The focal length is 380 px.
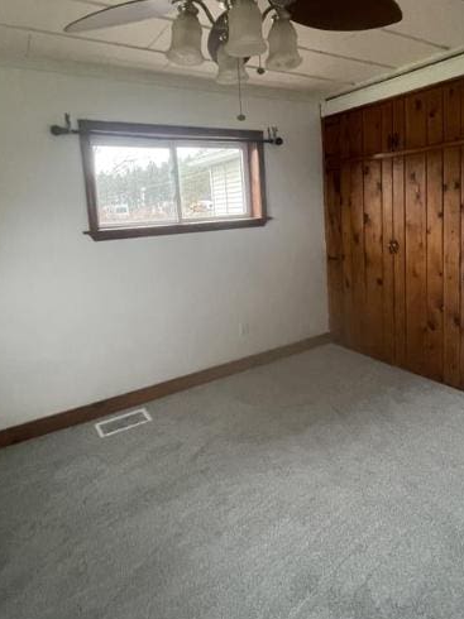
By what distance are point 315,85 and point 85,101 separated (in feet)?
5.82

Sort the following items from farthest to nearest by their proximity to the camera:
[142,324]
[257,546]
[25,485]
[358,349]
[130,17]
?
[358,349]
[142,324]
[25,485]
[257,546]
[130,17]

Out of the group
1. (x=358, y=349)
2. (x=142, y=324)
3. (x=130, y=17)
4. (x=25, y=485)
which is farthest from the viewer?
(x=358, y=349)

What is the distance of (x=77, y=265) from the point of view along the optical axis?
8.48 ft

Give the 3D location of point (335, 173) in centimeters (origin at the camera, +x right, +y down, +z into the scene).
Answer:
(94, -124, 329)

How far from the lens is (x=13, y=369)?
2514mm

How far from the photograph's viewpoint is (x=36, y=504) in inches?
80.6

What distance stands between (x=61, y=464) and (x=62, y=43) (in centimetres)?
232

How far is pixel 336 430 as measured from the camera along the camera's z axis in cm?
241

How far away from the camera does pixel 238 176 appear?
3150mm

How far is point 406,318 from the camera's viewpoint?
302cm

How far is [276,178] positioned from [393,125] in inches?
39.8

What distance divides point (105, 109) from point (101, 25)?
1.33 m

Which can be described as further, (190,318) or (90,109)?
(190,318)

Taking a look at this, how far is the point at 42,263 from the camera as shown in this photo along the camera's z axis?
2.48 metres

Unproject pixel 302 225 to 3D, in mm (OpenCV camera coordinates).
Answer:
(655, -790, 3405)

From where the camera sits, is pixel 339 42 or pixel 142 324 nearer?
pixel 339 42

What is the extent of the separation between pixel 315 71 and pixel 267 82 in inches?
17.0

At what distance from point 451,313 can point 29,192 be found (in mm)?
2924

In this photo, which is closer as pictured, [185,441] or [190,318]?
[185,441]

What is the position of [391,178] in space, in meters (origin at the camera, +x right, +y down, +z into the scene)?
(1.25, -1.03, 2.82)

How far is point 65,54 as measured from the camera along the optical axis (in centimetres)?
212

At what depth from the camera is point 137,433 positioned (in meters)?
2.57
